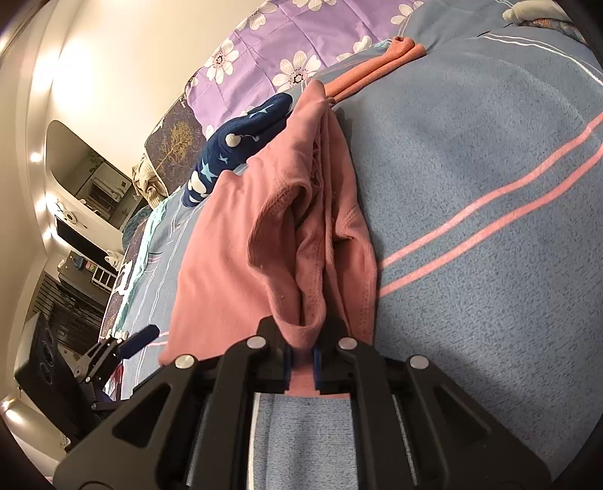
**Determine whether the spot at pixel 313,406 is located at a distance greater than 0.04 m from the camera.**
yes

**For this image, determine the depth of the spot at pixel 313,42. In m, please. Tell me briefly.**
About 0.70 m from the camera.

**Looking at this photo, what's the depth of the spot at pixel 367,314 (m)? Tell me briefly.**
It's 0.10 m away.

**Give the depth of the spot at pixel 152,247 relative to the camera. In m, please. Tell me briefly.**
That's 0.73 m.

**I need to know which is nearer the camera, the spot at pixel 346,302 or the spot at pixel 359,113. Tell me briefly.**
The spot at pixel 346,302 is nearer the lens.

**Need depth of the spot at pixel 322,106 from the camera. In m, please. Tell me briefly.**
It's roughly 0.17 m from the lens.

